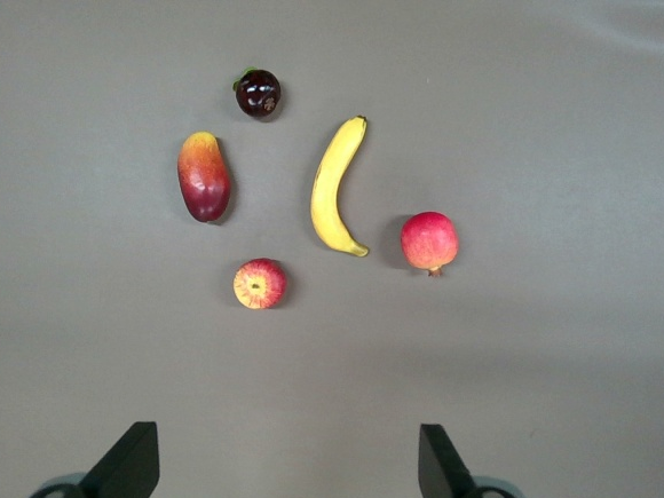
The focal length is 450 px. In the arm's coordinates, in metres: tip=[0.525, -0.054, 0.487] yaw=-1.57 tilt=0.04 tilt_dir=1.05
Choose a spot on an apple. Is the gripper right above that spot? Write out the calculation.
Apple: pixel (260, 281)
Where the gripper would land: (321, 298)
Error right in the picture ~ -0.078 m
Error up in the picture ~ 0.032 m
Picture right, in the arm's axes = (cos(yaw), sin(yaw)) = (cos(-1.57), sin(-1.57)) = (0.001, -1.000)
Picture up, in the arm's axes = (-sin(yaw), cos(yaw)) = (1.000, 0.001)
Move = error right * picture right + error up * picture up = -0.078 * (0.001, -1.000) + 0.032 * (1.000, 0.001) = (0.032, 0.078) m
Goal = tip + move = (0.525, -0.054) + (0.032, 0.078) = (0.557, 0.024) m
Distance to move = sqrt(0.032**2 + 0.078**2) = 0.084 m
Lined up (within 0.02 m)? 0.084 >= 0.02, so no
